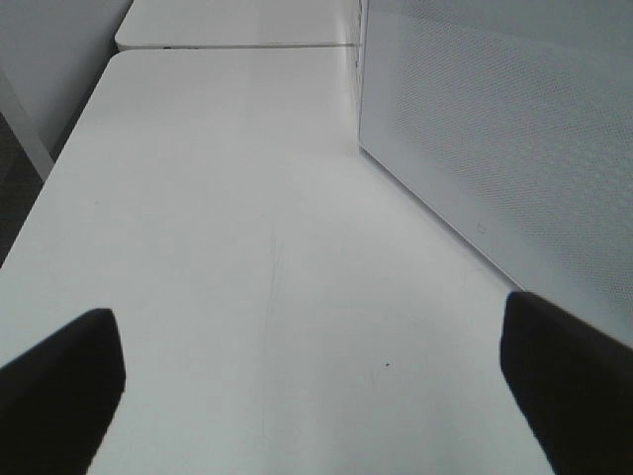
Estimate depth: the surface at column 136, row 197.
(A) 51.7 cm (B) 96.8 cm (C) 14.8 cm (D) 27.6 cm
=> (A)
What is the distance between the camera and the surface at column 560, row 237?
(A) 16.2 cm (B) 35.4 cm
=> (B)
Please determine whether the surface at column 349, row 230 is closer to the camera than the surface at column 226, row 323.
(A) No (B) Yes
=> (A)
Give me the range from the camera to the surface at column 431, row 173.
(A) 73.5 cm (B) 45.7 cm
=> (B)
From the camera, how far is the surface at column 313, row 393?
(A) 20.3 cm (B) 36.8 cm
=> (B)
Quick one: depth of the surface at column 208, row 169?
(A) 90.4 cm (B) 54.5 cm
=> (B)
